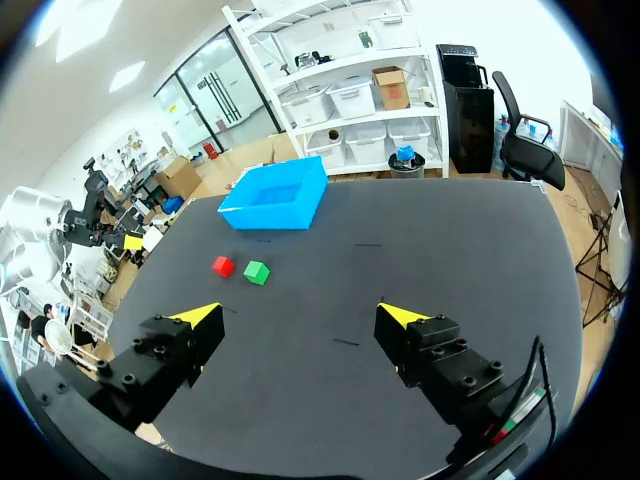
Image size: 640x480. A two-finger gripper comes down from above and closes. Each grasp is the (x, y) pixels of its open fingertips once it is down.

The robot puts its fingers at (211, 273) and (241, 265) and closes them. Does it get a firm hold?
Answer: Yes

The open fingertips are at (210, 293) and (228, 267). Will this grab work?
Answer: No

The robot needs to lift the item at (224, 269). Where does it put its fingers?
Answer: [[217, 282], [233, 256]]

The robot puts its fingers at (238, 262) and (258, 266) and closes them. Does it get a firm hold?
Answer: No

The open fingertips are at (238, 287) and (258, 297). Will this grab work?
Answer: No

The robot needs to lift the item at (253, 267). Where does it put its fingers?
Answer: [[251, 292], [268, 260]]

